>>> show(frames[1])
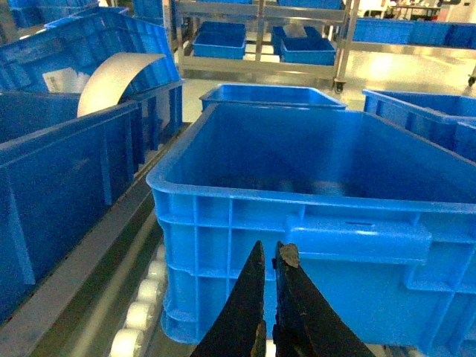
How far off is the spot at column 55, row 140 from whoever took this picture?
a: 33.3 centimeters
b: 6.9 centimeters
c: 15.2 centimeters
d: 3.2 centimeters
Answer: a
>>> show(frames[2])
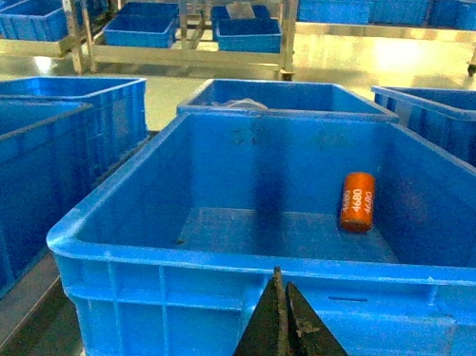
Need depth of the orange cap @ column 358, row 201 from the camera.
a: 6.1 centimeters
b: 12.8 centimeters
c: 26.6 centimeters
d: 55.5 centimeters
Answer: d
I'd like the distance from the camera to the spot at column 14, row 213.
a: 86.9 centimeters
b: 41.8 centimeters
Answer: b
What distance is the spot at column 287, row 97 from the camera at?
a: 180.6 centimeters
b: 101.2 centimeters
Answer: b
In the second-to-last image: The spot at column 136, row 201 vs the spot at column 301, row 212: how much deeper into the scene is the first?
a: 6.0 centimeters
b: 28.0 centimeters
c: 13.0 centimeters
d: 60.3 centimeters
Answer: b
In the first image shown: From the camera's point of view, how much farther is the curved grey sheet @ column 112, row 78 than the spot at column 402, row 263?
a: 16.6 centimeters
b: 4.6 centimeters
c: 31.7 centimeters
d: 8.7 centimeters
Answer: c
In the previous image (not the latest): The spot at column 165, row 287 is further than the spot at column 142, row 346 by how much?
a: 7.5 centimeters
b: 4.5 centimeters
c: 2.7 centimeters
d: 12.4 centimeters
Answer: a
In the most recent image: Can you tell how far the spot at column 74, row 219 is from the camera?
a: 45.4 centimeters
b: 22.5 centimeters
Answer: b
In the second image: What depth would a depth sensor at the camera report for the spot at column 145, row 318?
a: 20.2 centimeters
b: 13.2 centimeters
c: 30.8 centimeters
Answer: a
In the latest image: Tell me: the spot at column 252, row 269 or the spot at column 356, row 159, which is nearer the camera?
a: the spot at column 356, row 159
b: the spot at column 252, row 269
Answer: b
